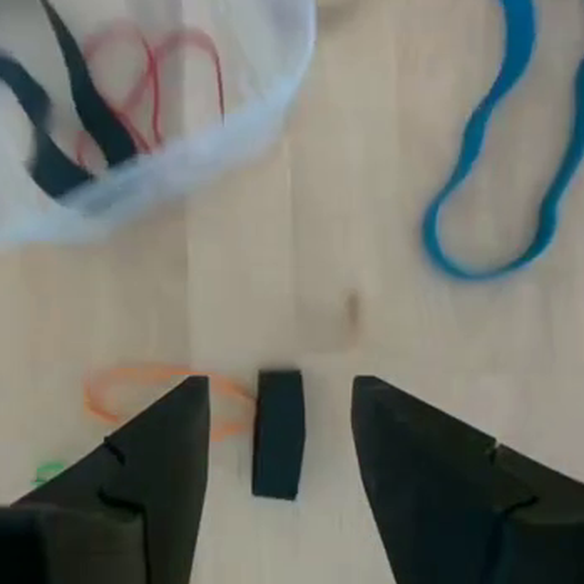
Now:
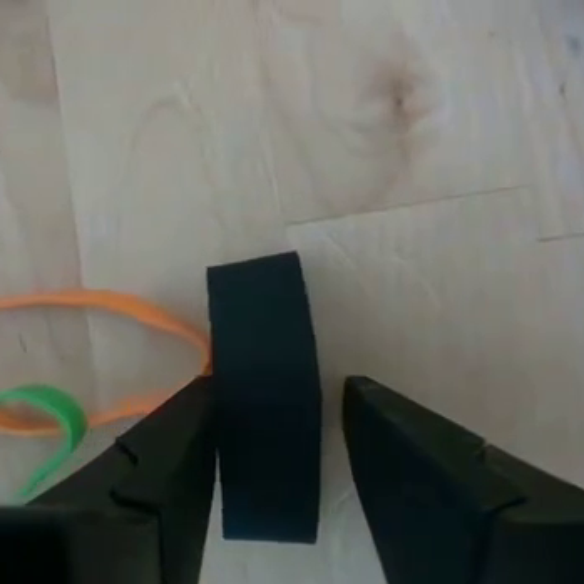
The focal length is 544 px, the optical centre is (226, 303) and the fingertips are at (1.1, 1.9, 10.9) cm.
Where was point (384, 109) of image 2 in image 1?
[344, 308]
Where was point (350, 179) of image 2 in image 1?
[330, 337]
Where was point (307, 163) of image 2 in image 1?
[310, 327]
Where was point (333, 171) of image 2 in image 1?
[322, 333]
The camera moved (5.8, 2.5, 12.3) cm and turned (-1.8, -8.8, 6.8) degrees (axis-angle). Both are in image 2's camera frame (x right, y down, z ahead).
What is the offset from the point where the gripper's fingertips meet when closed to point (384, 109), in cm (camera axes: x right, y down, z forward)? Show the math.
In image 1: (344, 308)
Lens distortion: small
Corrected for the turn = (344, 308) rotated by (1.8, 8.8, -6.8) degrees = (434, 271)
Parallax in y = 271 - 109 = 162 px
Pixels from centre = 271 - 303 = -32 px
Depth = (focal length × move down - pixels from centre × move ahead) / parallax = (544 × 2.5 - (-32) × 12.3) / 162 = (1360 - (-393.6)) / 162 = 1753.6 / 162 = 10.8 cm
Right of the camera = (x - centre x) × depth / focal length = (384 - 226) × 10.8 / 544 = 3.1 cm
Down from the camera = (y - centre y) × depth / focal length = (109 - 303) × 10.8 / 544 = -3.9 cm
Offset = (right, down, depth) - fingertips = (3.1, -3.9, 10.8) - (1.1, 1.9, 10.9) = (2.0, -5.8, -0.1) cm
Would the fingertips close on that exact spot? no
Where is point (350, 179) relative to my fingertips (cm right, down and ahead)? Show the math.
In image 1: (330, 337)
Lens distortion: small
Corrected for the turn = (330, 337) rotated by (1.8, 8.8, -6.8) degrees = (422, 303)
Parallax in y = 303 - 179 = 124 px
Pixels from centre = 303 - 303 = 0 px
Depth = (focal length × move down - pixels from centre × move ahead) / parallax = (544 × 2.5 - 0 × 12.3) / 124 = (1360 - 0) / 124 = 1360 / 124 = 11.0 cm
Right of the camera = (x - centre x) × depth / focal length = (350 - 226) × 11.0 / 544 = 2.5 cm
Down from the camera = (y - centre y) × depth / focal length = (179 - 303) × 11.0 / 544 = -2.5 cm
Offset = (right, down, depth) - fingertips = (2.5, -2.5, 11.0) - (1.1, 1.9, 10.9) = (1.4, -4.4, 0.1) cm
Would the fingertips close on that exact spot? no
